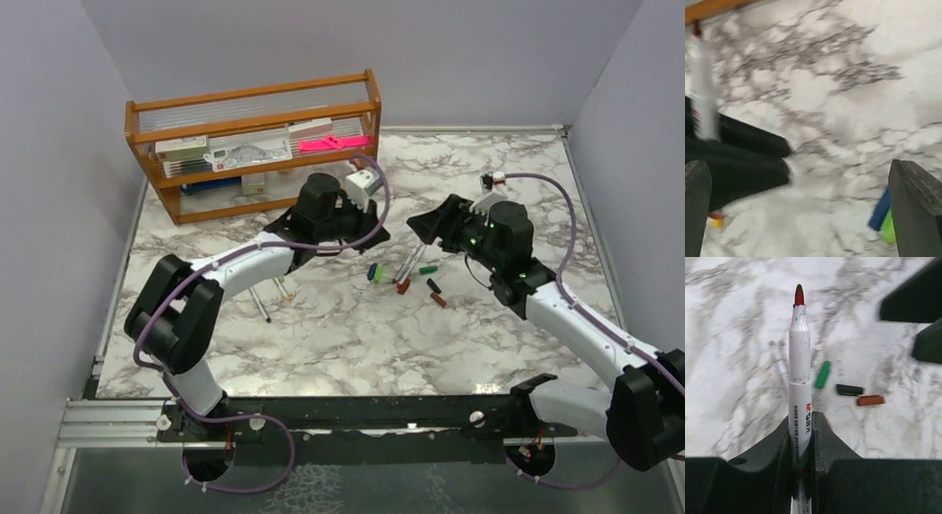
Q: Give me the range from the camera to the surface at (850, 61). Reply in plain English.
A: The camera is separated from the surface at (850, 61) by 0.398 m.
Q: Give me the range from the camera to the surface at (852, 21). Reply in plain English.
A: The camera is separated from the surface at (852, 21) by 0.408 m.
Q: Give me the range from the camera to the surface at (761, 22). Reply in plain English.
A: The camera is separated from the surface at (761, 22) by 0.496 m.
Q: Give me the range from the camera to the surface at (706, 142). Reply in plain English.
A: The camera is separated from the surface at (706, 142) by 0.205 m.
Q: Give me the range from the camera to the surface at (740, 91). Reply in plain English.
A: The camera is separated from the surface at (740, 91) by 0.490 m.
Q: Give me the range from the camera to the surface at (858, 10). Reply in plain English.
A: The camera is separated from the surface at (858, 10) by 0.406 m.
Q: Tell me how far into the scene the surface at (869, 123) sits, measured from the camera. Reply in plain English.
A: The surface at (869, 123) appears at a camera distance of 0.369 m.
